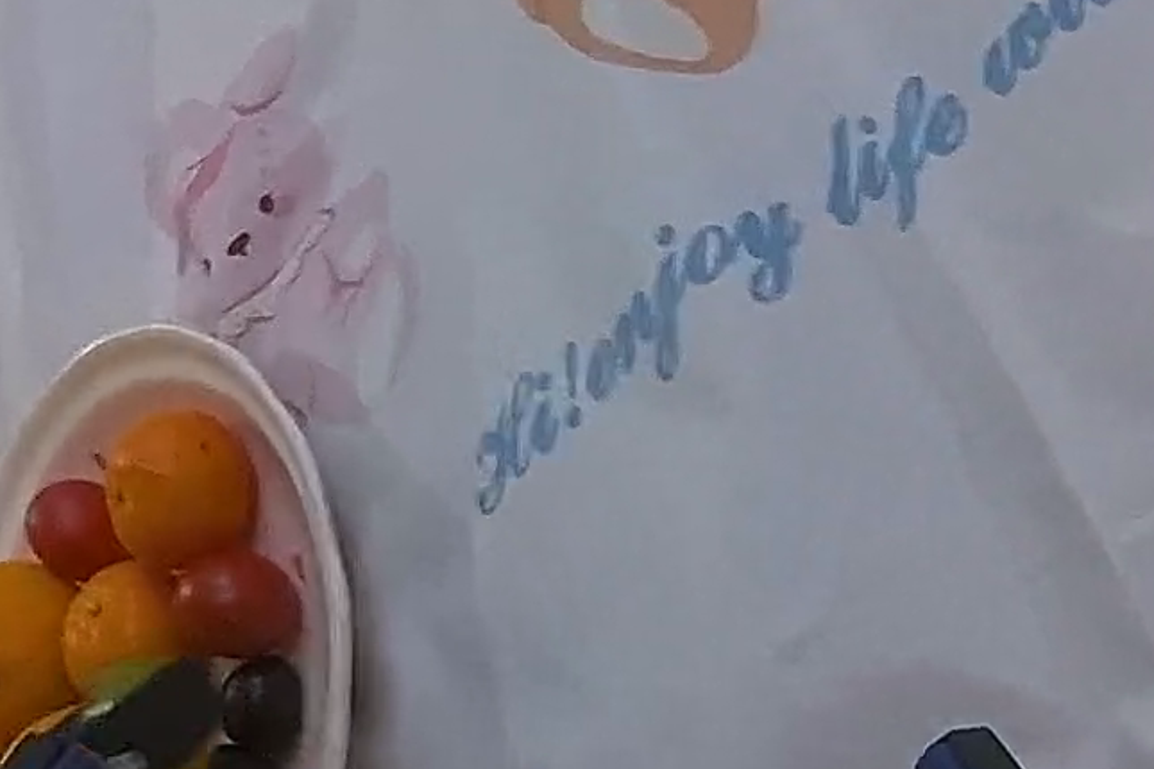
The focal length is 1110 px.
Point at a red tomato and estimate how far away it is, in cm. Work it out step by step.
Position in the image: (238, 607)
Endpoints: (237, 548), (237, 657)
Apparent span = 657 - 548 = 109 px
Physical span ≈ 2.8 cm
Depth = focal length × physical span / apparent span = 1110 × 2.8 / 109 = 28.5 cm
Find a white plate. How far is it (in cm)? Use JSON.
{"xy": [138, 372], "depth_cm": 32.1}
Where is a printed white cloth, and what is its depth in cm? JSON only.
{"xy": [1052, 0], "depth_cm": 17.0}
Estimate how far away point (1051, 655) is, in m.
0.163
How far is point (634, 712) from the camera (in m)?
0.201
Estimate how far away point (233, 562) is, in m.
0.279
